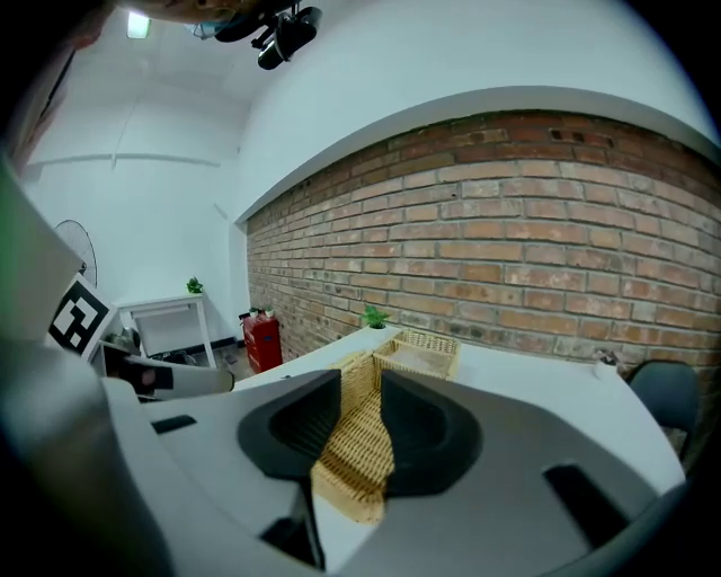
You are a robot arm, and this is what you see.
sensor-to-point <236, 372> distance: 119.2cm
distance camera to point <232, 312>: 157.3cm
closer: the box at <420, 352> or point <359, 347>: the box at <420, 352>
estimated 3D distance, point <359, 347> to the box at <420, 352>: 20.9cm
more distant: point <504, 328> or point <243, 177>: point <243, 177>
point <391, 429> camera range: 8.9cm
